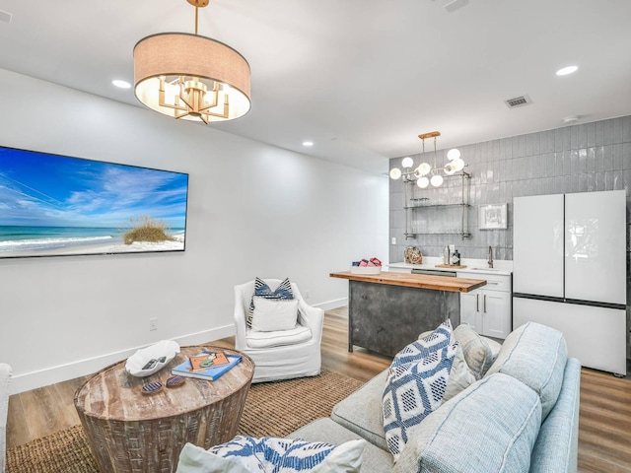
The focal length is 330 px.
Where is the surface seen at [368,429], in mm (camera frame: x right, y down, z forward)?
(224, 819, 1412)

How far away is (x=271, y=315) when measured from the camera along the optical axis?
3119 millimetres

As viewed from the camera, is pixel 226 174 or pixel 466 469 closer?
pixel 466 469

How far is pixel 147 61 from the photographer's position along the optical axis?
160 cm

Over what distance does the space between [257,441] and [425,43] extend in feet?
8.39

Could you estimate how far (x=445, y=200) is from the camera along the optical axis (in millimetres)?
5055

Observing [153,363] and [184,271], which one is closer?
[153,363]

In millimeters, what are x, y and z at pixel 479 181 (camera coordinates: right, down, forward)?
(2327, -776, 4711)

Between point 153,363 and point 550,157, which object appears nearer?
point 153,363

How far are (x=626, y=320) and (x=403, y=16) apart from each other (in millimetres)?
3829

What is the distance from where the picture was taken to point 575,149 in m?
3.98

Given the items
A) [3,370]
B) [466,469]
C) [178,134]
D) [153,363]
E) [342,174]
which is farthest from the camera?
[342,174]

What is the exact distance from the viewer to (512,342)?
144cm

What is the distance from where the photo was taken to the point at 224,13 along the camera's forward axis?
2.02 metres

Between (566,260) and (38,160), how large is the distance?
512cm

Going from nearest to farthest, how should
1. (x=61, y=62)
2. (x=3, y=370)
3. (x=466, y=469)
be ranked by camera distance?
(x=466, y=469) < (x=3, y=370) < (x=61, y=62)

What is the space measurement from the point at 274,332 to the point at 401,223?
3.24 meters

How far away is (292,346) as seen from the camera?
2.99 metres

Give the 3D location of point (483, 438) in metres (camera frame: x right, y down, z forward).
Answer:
(0.39, 0.46, 0.77)

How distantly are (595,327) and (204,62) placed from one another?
4.17 metres

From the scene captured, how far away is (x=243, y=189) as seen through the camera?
4477mm

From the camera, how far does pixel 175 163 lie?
377cm

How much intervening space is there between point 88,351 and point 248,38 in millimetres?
3110
